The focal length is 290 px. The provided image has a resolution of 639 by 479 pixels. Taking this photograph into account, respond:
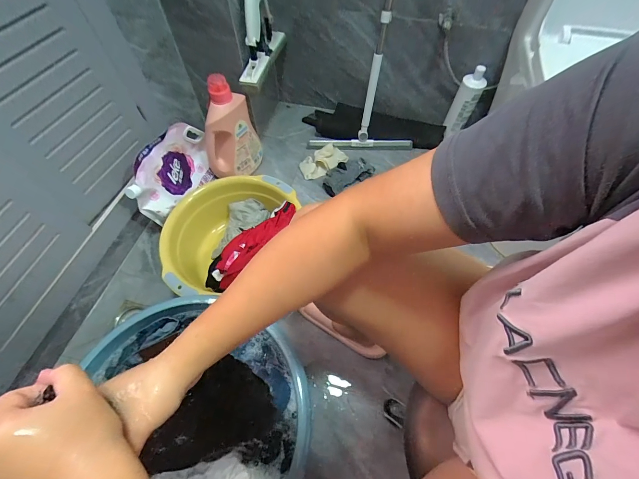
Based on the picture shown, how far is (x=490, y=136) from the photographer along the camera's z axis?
0.203 metres

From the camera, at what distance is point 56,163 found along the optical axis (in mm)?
687

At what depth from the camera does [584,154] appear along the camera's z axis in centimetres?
16.4

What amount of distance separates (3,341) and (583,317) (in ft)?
3.092

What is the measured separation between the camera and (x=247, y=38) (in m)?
0.904

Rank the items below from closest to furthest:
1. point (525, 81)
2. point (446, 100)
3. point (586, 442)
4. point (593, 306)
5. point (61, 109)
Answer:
1. point (593, 306)
2. point (586, 442)
3. point (61, 109)
4. point (525, 81)
5. point (446, 100)

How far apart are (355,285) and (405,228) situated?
13.6 cm

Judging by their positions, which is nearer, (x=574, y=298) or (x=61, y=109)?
(x=574, y=298)

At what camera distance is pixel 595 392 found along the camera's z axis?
19.9cm

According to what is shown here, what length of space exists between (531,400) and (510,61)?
0.965 metres

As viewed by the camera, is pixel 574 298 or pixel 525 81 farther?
pixel 525 81

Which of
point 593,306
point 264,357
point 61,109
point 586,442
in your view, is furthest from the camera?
point 61,109

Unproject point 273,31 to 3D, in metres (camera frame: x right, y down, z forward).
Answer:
(-0.162, -0.736, 1.038)

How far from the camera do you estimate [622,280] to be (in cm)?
16.1

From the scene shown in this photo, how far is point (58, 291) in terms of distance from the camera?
28.63 inches

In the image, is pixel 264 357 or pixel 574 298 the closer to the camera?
pixel 574 298

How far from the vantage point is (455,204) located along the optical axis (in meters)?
0.219

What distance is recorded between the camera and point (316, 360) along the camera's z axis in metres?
0.716

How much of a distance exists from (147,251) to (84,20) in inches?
23.08

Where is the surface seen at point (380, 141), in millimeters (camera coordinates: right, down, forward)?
(226, -364, 1090)

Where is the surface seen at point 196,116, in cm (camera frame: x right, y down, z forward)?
(-47.4, -47.2, 112.7)

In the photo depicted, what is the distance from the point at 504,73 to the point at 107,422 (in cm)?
115.1

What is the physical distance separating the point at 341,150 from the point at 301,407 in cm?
87.3
